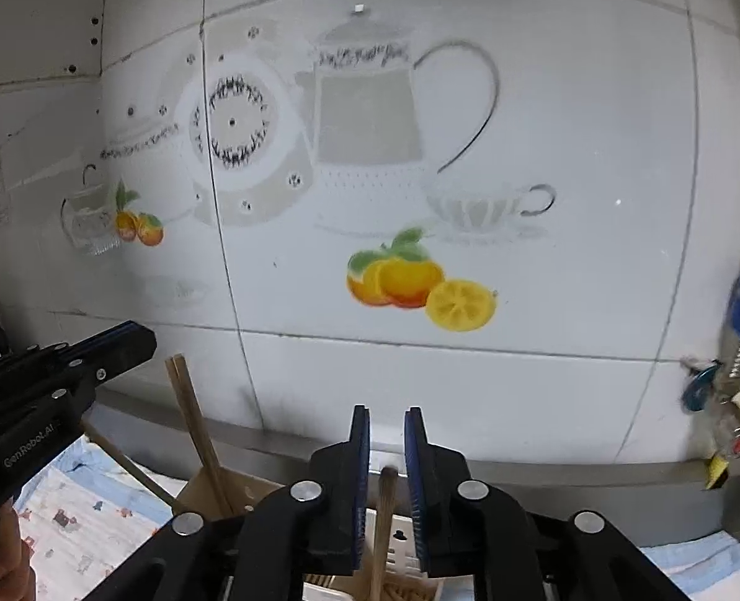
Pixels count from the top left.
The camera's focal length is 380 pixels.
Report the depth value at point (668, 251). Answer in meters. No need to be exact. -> The depth is 0.19m.
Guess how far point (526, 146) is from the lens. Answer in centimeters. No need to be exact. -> Maybe 20cm.
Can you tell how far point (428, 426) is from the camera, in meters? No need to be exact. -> The camera is 0.30m from point (428, 426).
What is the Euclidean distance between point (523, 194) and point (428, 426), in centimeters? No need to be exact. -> It comes to 19cm.
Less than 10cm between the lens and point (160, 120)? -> No.
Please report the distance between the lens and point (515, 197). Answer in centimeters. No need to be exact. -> Close to 21cm.
